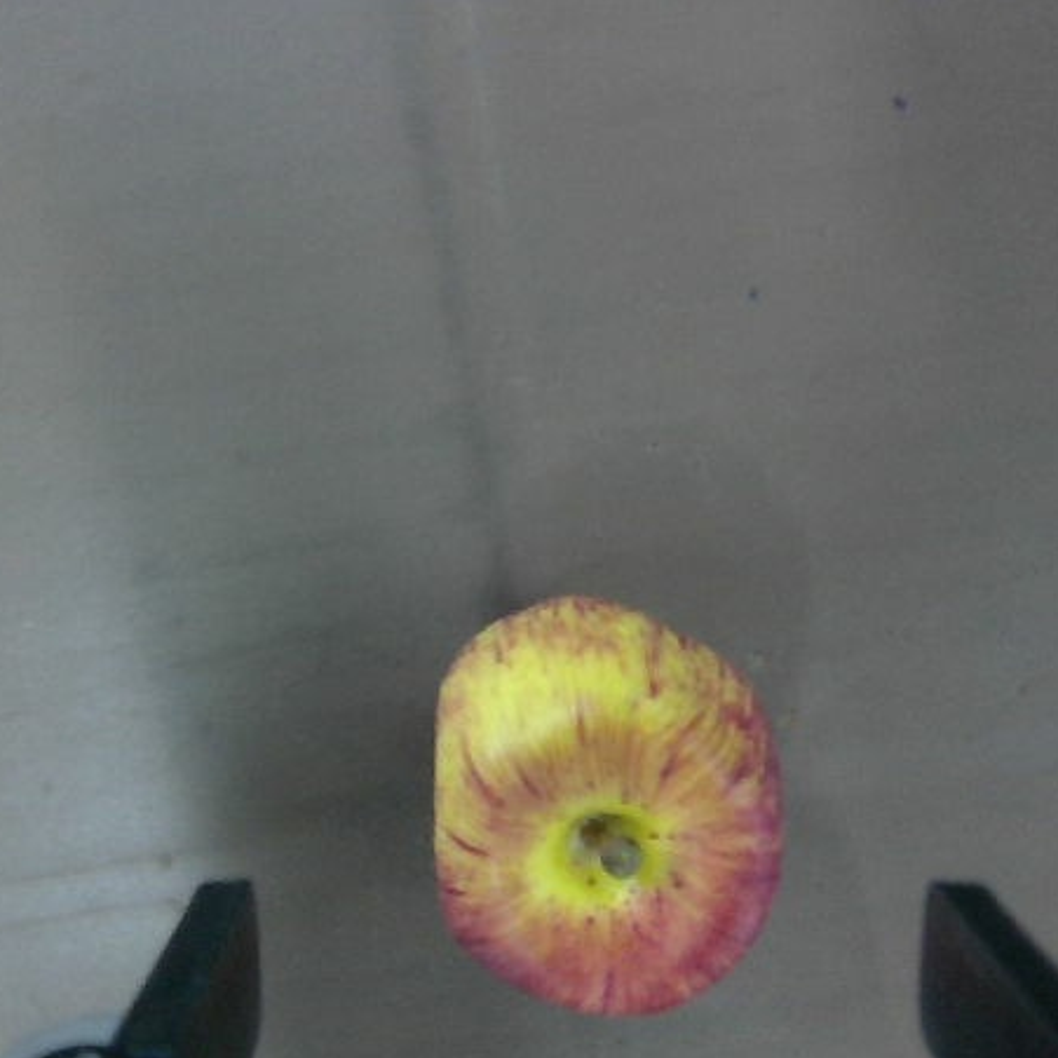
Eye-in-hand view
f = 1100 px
<question>How broad is the yellow-streaked apple?
(A) 32 mm
(B) 56 mm</question>
<answer>(B) 56 mm</answer>
<question>How far does the yellow-streaked apple lie from the point of view of this shot?
(A) 263 mm
(B) 181 mm</question>
<answer>(B) 181 mm</answer>
